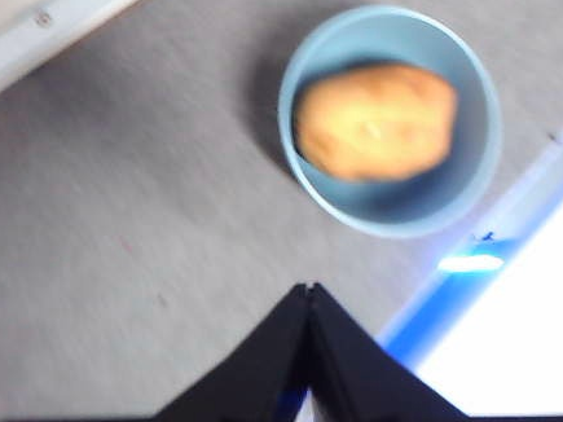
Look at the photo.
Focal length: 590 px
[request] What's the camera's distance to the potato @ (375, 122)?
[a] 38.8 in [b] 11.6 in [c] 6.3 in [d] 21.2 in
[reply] [b] 11.6 in
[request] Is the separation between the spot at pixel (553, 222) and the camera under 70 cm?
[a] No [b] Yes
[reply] [b] Yes
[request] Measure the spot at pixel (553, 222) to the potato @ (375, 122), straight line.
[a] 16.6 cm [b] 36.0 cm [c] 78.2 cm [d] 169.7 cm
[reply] [a] 16.6 cm
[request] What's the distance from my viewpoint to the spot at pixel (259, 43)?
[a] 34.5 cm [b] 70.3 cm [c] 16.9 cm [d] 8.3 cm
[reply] [a] 34.5 cm
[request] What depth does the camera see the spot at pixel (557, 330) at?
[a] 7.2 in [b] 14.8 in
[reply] [b] 14.8 in
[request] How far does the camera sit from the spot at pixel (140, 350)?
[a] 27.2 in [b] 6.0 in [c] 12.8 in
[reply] [c] 12.8 in
